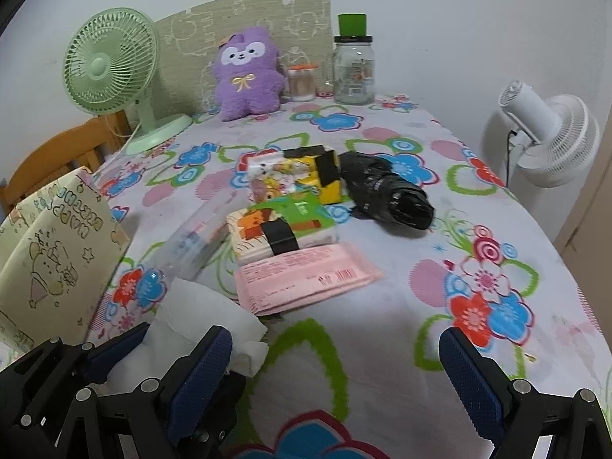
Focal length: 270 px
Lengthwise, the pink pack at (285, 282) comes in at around 0.088 m.
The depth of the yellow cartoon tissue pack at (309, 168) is 0.204 m.
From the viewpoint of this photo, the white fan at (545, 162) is 0.454 m away.
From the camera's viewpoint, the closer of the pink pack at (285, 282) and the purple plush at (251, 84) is the pink pack.
